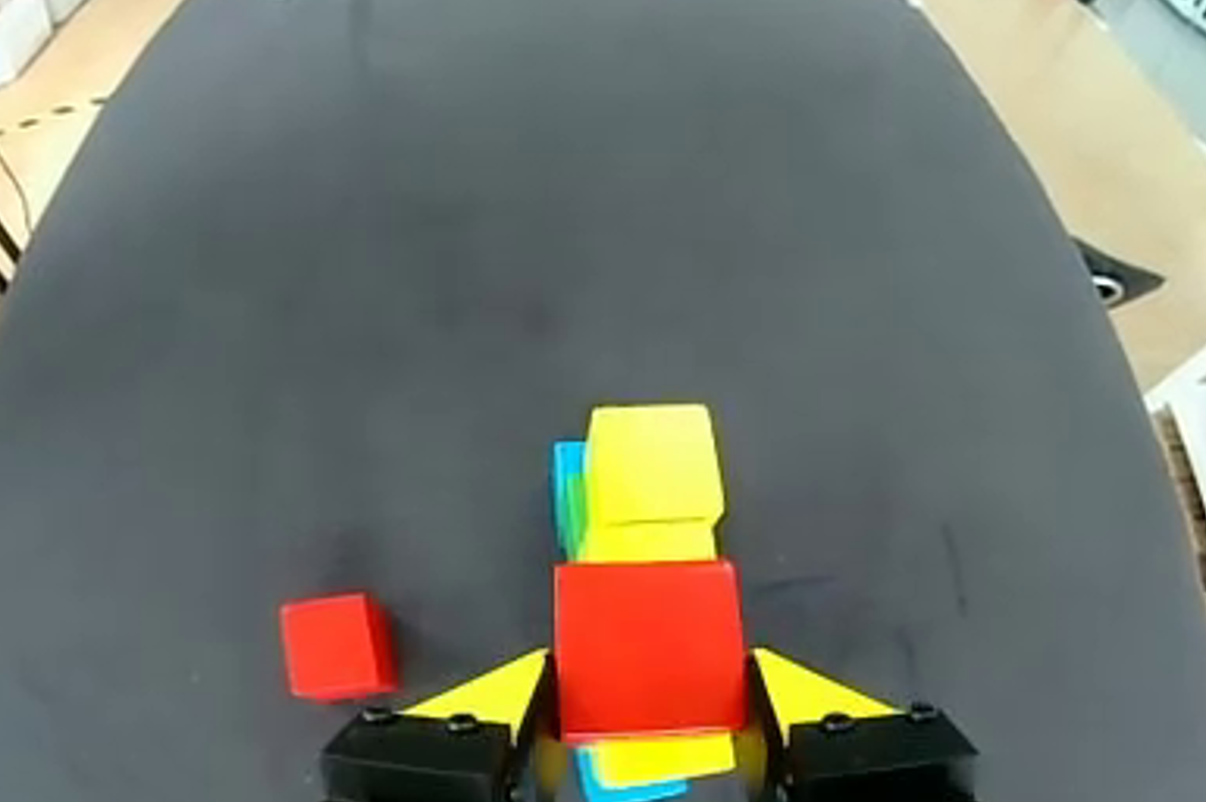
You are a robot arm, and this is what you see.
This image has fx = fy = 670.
Question: Measure the width of the yellow cube at [649, 455] from the image. [inches] Digits only.
Answer: 1.3

